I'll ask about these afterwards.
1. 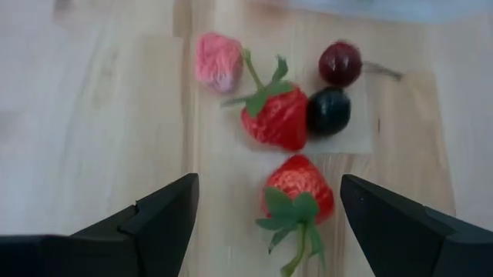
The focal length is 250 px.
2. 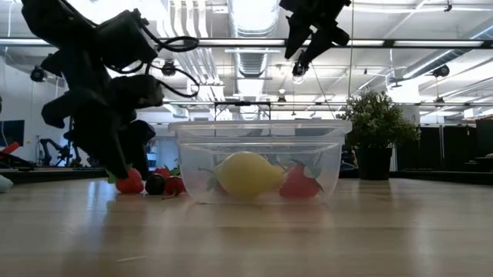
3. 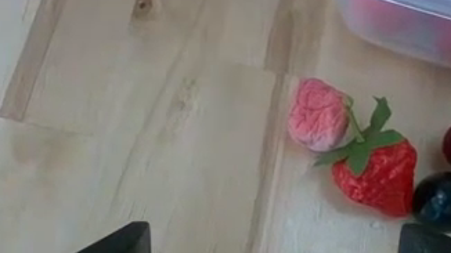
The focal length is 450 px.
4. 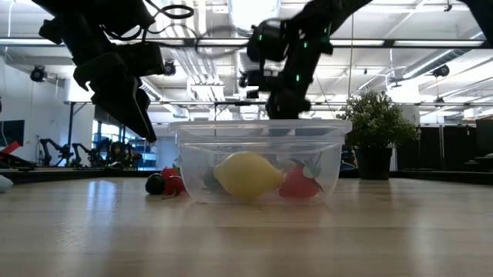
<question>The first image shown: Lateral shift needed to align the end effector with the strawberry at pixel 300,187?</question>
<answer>11 millimeters right</answer>
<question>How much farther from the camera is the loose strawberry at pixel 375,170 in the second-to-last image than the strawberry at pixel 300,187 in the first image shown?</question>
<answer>63 millimeters</answer>
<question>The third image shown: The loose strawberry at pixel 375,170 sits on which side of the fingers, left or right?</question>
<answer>right</answer>
